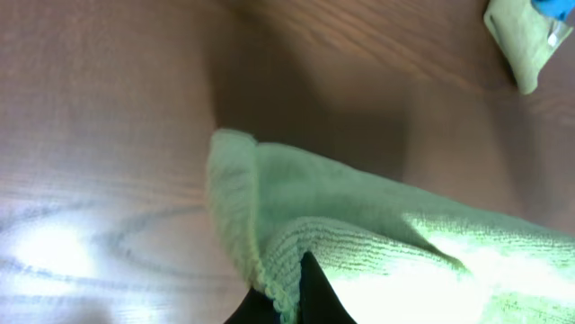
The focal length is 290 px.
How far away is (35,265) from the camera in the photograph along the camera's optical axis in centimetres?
22.8

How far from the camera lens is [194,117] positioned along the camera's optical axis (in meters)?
0.270

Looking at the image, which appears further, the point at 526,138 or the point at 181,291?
the point at 526,138

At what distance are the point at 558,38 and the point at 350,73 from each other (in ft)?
1.526

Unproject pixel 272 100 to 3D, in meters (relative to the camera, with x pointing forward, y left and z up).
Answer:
(0.302, 0.018, 0.065)

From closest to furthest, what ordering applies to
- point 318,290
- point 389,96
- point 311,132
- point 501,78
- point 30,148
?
point 318,290 → point 30,148 → point 311,132 → point 389,96 → point 501,78

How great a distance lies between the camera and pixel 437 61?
0.407m

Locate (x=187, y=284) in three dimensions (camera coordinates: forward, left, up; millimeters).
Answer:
(282, 100, -118)

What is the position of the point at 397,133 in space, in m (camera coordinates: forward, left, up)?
(0.384, -0.142, 0.039)

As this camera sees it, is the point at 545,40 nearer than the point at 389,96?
No

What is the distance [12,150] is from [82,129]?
0.047 m

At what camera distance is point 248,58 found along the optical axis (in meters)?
0.287

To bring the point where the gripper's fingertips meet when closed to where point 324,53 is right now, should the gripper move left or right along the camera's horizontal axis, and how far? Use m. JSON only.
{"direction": "right", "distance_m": 0.040}

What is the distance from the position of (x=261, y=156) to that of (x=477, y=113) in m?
0.389

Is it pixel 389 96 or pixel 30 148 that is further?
pixel 389 96

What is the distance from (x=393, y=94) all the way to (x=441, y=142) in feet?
0.387

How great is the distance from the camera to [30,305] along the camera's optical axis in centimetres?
22.9

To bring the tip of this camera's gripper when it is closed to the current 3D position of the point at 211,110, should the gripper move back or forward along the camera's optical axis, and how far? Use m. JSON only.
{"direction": "forward", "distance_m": 0.181}

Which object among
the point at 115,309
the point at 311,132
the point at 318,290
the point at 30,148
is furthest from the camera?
the point at 311,132

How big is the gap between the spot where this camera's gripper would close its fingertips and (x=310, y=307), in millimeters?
35

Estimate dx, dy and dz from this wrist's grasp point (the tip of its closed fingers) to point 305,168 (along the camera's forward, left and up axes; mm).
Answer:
(156, -15, 29)

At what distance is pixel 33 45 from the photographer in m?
0.215

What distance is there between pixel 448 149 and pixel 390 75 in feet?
0.515

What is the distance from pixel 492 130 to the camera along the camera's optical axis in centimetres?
47.9

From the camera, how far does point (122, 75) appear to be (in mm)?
242

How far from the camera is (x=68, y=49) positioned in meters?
0.224
